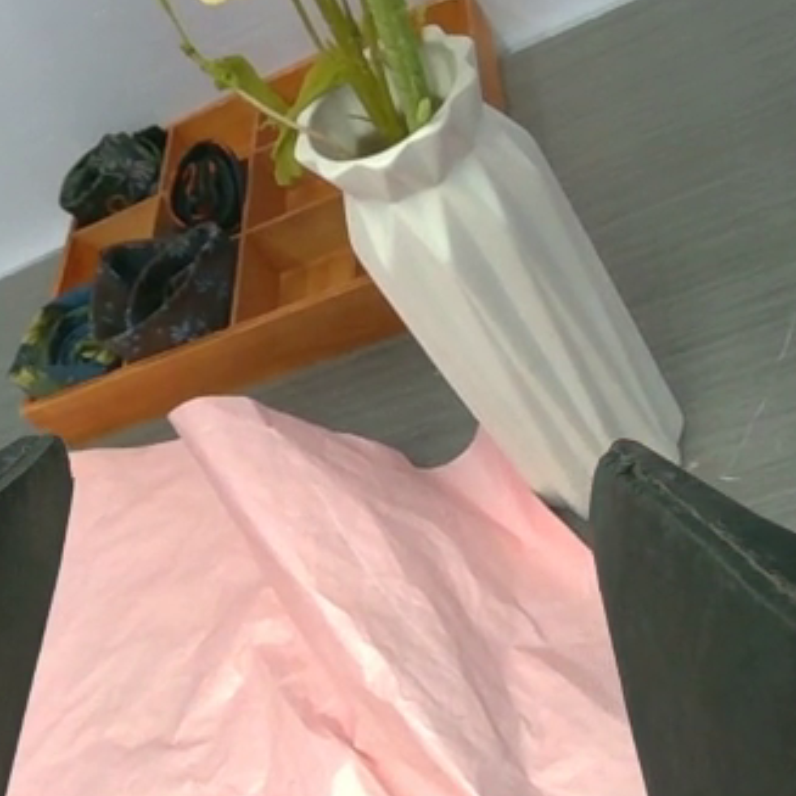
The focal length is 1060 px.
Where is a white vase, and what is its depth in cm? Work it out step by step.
Location: (466, 234)
Edge pixels: (412, 333), (580, 225)
Span in pixels = sqrt((580 - 412)^2 + (333 - 225)^2) = 200 px
Real span ≈ 7.5 cm
Depth = focal length * real span / span in pixels = 1060 * 7.5 / 200 = 39.8 cm
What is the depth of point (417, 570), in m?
0.457
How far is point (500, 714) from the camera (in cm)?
41.4
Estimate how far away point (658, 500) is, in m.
0.120
